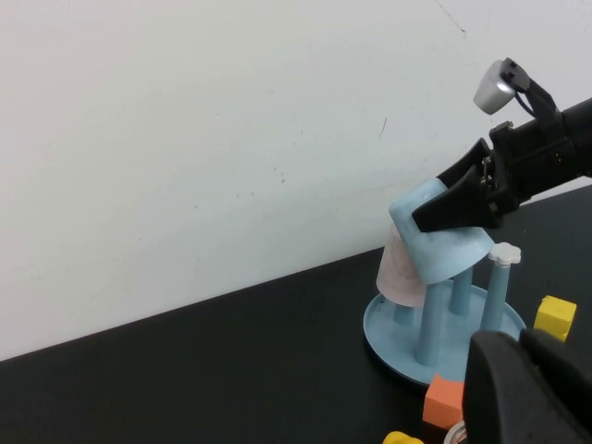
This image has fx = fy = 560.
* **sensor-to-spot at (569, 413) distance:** 8 centimetres
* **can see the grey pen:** No
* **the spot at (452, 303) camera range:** 69 centimetres
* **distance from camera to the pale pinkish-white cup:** 61 centimetres
